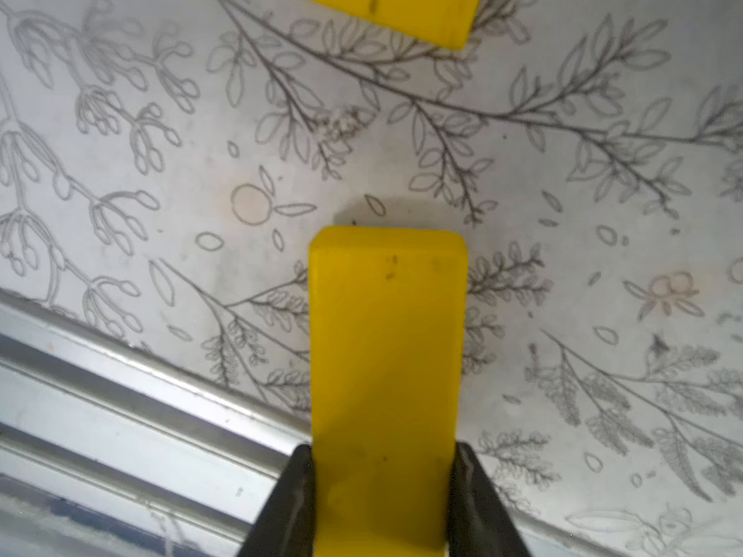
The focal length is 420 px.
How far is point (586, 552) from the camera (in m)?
0.122
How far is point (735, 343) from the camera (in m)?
0.096
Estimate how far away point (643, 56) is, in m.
0.078
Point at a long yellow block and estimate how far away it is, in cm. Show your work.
Position in the image: (385, 276)
Edges: (312, 413), (456, 413)
Span in the image = 456 − 312 = 144 px
True span ≈ 2.9 cm
Depth = focal length × true span / span in the image = 420 × 2.9 / 144 = 8.5 cm
